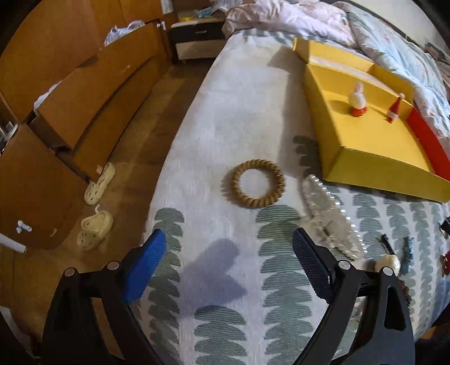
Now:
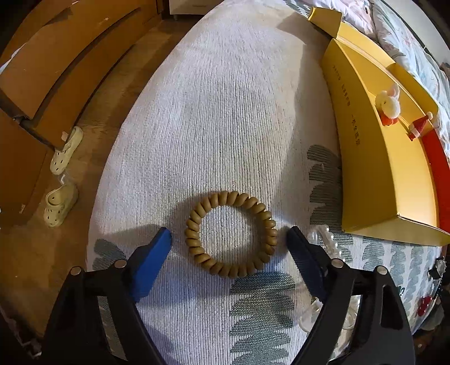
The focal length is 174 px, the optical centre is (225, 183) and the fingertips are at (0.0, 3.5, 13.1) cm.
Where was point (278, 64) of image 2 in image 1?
[270, 93]
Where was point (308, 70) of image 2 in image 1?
[291, 93]
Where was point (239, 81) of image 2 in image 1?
[245, 108]
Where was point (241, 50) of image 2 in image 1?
[244, 87]
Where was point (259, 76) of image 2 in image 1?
[258, 103]
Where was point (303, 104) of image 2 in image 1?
[287, 115]
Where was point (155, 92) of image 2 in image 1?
[193, 120]
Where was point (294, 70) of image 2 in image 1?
[281, 95]
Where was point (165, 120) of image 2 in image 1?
[204, 134]
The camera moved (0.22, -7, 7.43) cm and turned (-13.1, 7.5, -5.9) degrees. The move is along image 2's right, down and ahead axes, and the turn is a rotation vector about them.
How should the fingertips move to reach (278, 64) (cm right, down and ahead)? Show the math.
Match in image 1: (270, 93)
Lens distortion: too large to triangulate
Estimated depth: about 15.5 cm
Right of the camera: about 5.9 cm
Down from the camera: about -13.3 cm
Offset = (right, down, depth) - fingertips = (5.9, -13.3, 15.5) - (0.0, 3.5, 13.1) = (5.9, -16.8, 2.4) cm
Between the fingers? no
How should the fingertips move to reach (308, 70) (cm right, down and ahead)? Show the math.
Match in image 1: (291, 93)
Lens distortion: too large to triangulate
Estimated depth: about 15.8 cm
Right of the camera: about 9.8 cm
Down from the camera: about -13.4 cm
Offset = (right, down, depth) - fingertips = (9.8, -13.4, 15.8) - (0.0, 3.5, 13.1) = (9.8, -16.9, 2.7) cm
Between the fingers? no
